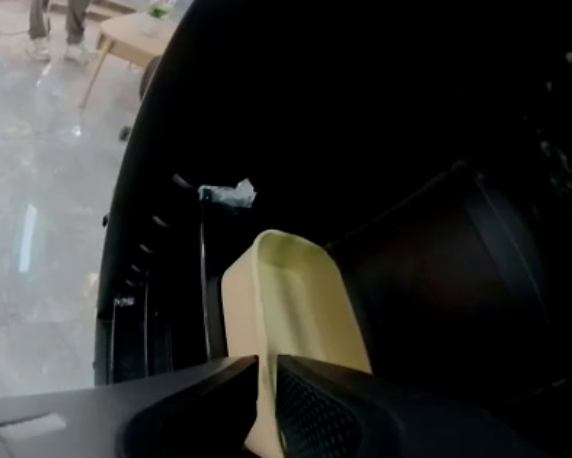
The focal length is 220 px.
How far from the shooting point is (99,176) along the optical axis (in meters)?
0.727

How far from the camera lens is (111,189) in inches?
29.15

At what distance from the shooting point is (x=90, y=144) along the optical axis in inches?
29.80

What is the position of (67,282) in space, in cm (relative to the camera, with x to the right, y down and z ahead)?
(-66.8, 15.2, 48.2)

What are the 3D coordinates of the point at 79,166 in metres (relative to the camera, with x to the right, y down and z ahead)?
(-0.835, -0.279, 0.678)

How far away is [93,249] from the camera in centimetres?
59.1

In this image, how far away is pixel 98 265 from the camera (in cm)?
57.6

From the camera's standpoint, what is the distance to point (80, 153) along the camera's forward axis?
70.5 centimetres

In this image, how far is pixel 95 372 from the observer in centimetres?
36.7

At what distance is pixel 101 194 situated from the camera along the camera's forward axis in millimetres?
702

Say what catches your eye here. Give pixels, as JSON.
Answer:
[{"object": "black mini fridge", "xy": [489, 220]}, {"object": "pale yellow container", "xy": [293, 307]}]
